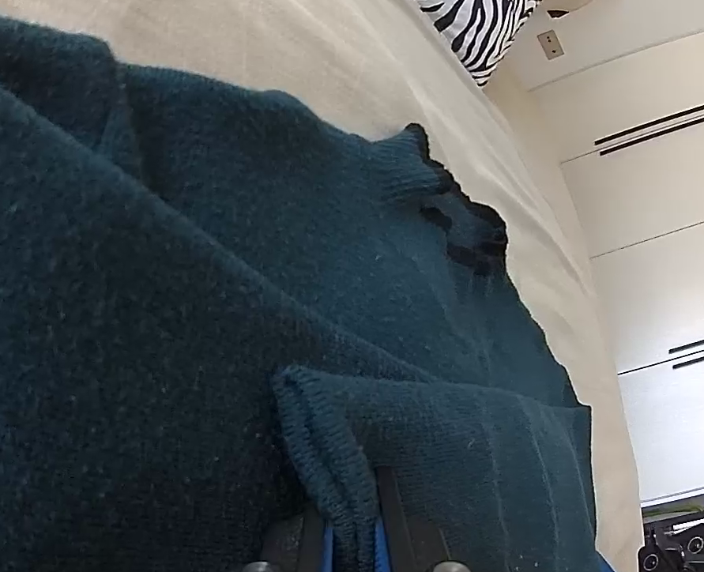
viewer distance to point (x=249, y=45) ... 14.1 centimeters
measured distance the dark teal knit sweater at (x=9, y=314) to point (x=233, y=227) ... 5.8 centimeters
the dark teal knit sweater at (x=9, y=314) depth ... 5.0 centimeters
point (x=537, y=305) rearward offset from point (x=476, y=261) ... 14.4 centimeters
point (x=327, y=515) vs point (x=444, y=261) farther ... Point (x=444, y=261)
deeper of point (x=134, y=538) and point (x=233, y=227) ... Point (x=233, y=227)
